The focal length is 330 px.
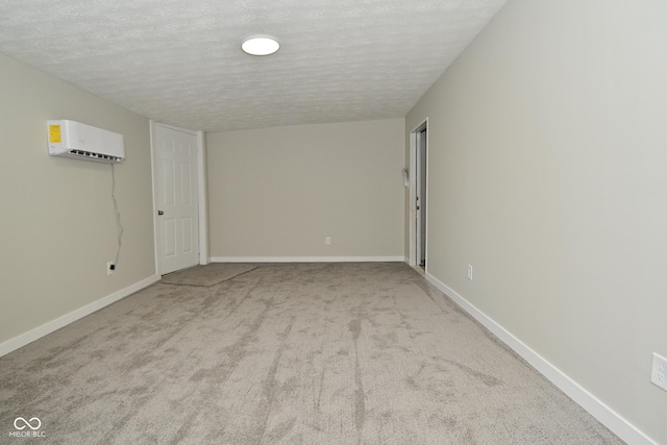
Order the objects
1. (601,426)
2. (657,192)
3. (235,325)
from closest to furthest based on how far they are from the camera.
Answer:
(657,192)
(601,426)
(235,325)

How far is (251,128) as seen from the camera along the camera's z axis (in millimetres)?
5387

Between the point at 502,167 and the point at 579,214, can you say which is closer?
the point at 579,214

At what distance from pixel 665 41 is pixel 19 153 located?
3.76m

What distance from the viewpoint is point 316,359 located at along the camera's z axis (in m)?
2.09

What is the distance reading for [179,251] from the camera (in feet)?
16.4

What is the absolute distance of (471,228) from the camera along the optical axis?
2.79m

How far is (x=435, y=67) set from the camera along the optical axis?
309cm

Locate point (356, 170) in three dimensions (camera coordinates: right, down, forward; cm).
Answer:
(38, -85, 536)

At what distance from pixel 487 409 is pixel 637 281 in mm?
833

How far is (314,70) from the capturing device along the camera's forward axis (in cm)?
301

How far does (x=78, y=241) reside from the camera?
305cm

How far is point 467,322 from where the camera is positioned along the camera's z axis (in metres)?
2.64

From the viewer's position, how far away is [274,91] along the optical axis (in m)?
3.54

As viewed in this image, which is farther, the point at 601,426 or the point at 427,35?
the point at 427,35

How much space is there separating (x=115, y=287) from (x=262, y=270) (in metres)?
1.86

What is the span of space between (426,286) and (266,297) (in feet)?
5.96

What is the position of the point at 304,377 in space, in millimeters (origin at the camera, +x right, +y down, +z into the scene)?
(-162, 875, 1862)

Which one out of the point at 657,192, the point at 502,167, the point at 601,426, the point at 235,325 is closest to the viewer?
the point at 657,192

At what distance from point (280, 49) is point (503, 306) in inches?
98.8

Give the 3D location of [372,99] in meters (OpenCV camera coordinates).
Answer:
(0.48, -1.51, 4.05)

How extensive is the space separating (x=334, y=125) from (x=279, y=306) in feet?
10.7

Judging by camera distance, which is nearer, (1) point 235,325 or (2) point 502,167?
(2) point 502,167
